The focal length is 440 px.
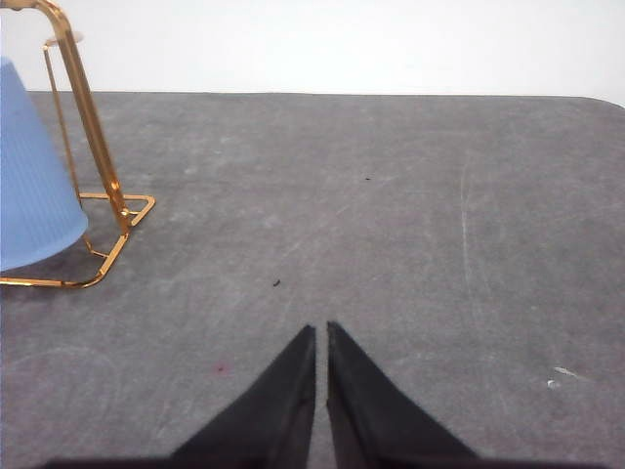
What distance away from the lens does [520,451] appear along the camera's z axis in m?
0.211

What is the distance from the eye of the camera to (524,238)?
1.178 feet

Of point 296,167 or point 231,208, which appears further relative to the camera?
point 296,167

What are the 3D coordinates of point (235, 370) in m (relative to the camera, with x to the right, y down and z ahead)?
(-0.048, 0.078, 0.250)

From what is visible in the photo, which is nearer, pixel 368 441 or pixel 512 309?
pixel 368 441

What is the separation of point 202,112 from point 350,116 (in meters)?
0.204

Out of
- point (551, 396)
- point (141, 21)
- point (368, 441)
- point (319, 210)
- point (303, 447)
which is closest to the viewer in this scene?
point (368, 441)

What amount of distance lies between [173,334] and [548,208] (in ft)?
1.086

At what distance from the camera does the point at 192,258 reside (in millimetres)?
338

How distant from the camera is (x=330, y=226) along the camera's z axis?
14.77 inches

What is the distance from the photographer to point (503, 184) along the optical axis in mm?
436

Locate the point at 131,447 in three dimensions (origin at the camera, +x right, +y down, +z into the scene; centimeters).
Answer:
(-9.1, 10.3, 21.3)

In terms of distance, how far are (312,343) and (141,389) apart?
0.170 m

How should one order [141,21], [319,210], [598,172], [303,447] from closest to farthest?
[303,447] → [319,210] → [598,172] → [141,21]

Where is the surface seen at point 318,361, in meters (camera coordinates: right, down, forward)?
(-0.001, 0.074, 0.256)

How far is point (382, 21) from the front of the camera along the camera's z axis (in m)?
0.629

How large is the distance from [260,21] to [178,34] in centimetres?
12.3

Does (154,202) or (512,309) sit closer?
(512,309)

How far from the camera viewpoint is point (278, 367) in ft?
0.318

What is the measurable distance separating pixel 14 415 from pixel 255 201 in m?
0.241

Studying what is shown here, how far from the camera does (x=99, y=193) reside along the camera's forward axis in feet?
1.385

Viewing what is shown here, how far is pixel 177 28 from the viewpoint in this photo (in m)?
0.644

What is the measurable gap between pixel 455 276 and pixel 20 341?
287mm
